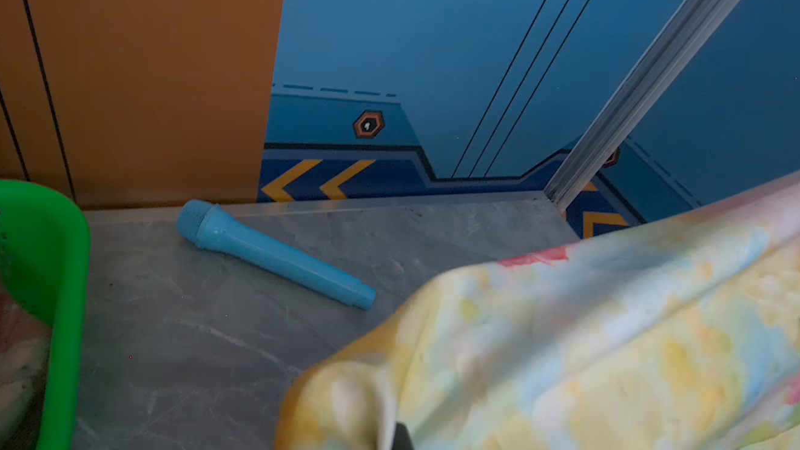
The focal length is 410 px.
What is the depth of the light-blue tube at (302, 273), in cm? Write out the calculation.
True size ≈ 23.0 cm
Opposite edges: (180, 212), (370, 307)
Apparent size = √((370 - 180)² + (307 - 212)²) = 212 px
Distance from the camera = focal length · true size / apparent size = 410 · 23.0 / 212 = 44.5 cm
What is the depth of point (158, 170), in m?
0.476
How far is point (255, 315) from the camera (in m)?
0.436
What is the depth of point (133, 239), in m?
0.448
